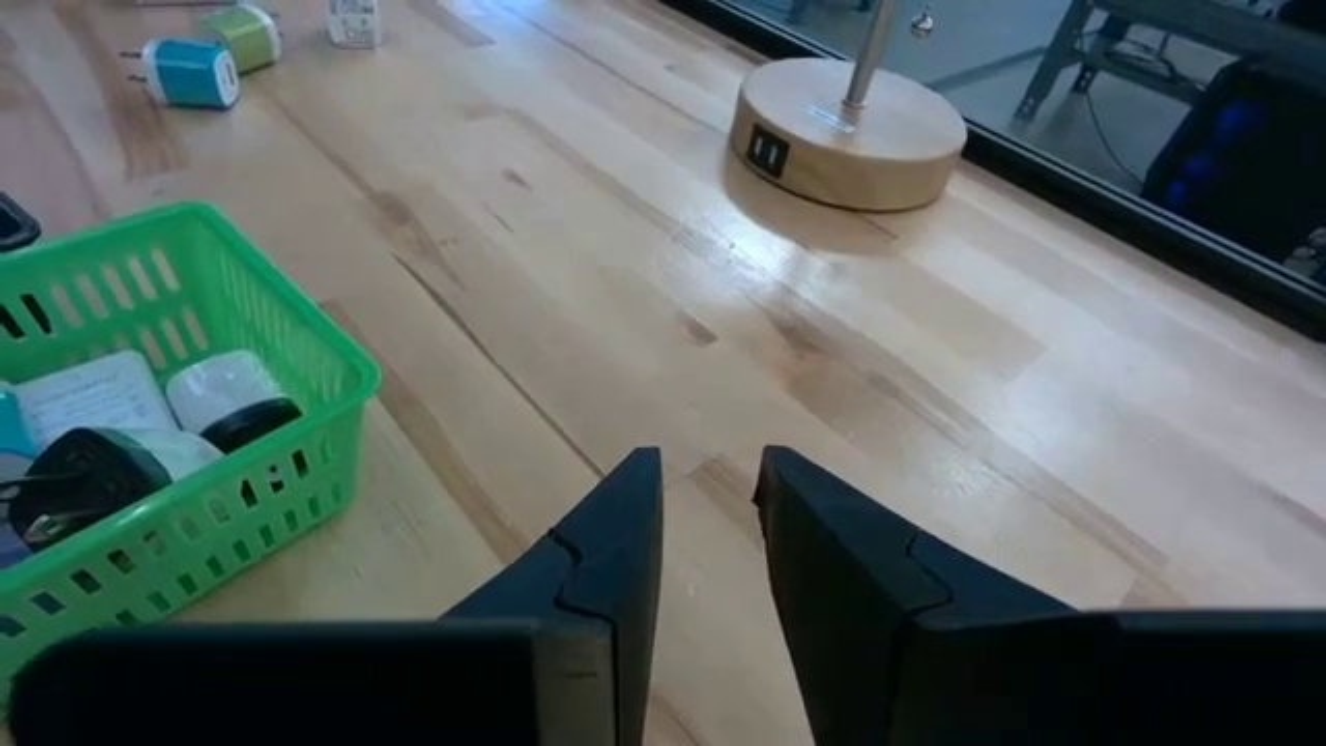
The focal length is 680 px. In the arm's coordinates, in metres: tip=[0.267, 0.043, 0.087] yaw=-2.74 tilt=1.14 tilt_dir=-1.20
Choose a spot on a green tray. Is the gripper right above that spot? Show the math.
Green tray: at (311, 374)
Where the gripper would land: (670, 707)
Offset right in the picture ≈ -0.111 m
Offset up in the picture ≈ 0.076 m
Picture right, in the arm's axes = (cos(yaw), sin(yaw)) = (cos(-2.74), sin(-2.74)) = (-0.920, -0.391)
Picture up, in the arm's axes = (-sin(yaw), cos(yaw)) = (0.391, -0.920)
Move = offset right · picture right + offset up · picture up = -0.111 · (-0.920, -0.391) + 0.076 · (0.391, -0.920) = (0.132, -0.027) m
Target = tip + move = (0.267, 0.043) + (0.132, -0.027) = (0.399, 0.016) m
Length of the move = √(0.132² + (-0.027)²) = 0.135 m
Lined up (within 0.02 m)? 0.135 ≥ 0.02, so no
